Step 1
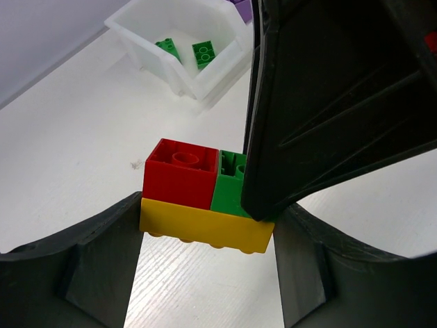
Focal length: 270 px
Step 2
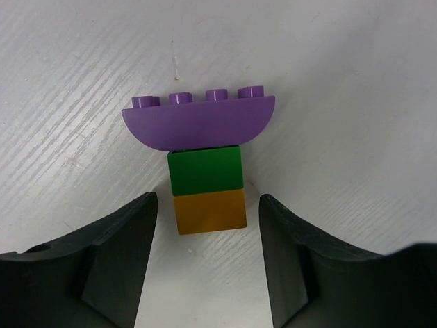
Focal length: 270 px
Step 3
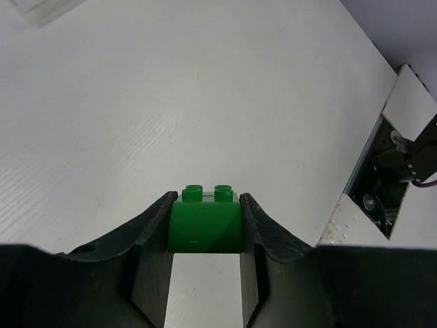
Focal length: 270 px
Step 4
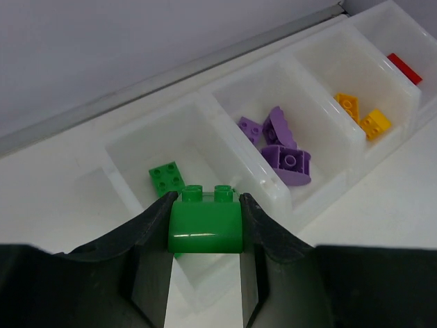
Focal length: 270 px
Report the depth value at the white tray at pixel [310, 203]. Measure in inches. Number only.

11.3

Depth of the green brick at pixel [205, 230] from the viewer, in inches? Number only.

4.5

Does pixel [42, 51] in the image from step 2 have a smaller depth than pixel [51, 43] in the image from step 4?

yes

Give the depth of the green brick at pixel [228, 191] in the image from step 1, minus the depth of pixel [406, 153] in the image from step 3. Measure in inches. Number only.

-11.8

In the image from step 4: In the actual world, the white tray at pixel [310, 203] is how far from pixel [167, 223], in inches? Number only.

8.2

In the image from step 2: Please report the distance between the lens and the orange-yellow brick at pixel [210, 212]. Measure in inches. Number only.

4.8

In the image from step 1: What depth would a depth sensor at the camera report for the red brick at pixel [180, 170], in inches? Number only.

4.5

